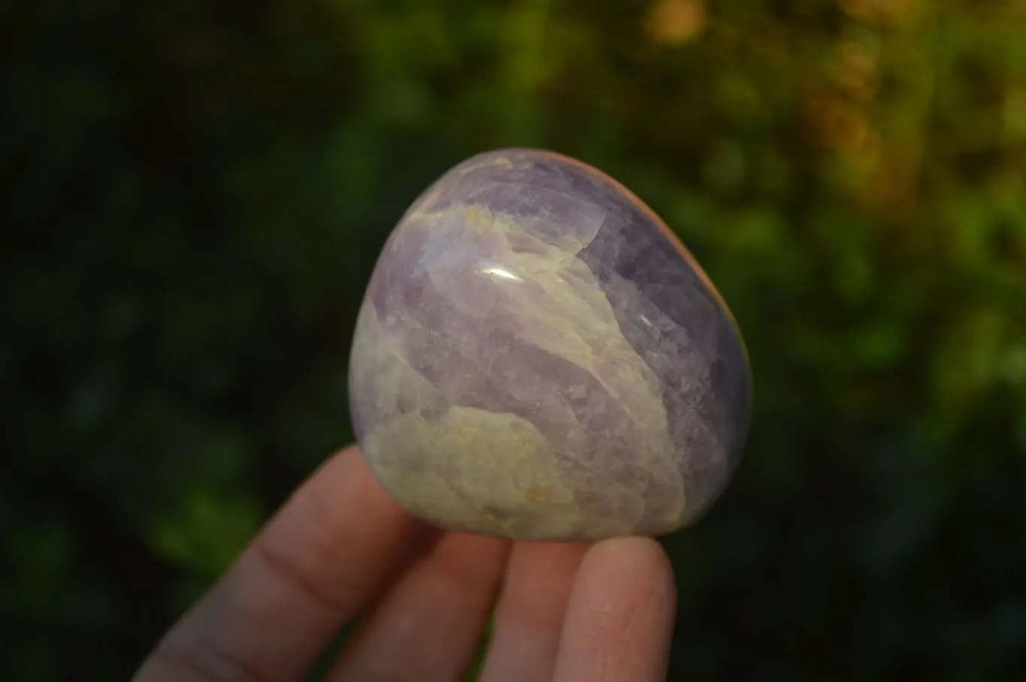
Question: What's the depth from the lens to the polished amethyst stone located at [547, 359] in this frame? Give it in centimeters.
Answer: The depth is 22.3 centimeters.

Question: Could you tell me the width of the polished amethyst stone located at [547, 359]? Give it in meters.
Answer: roughly 0.064 meters

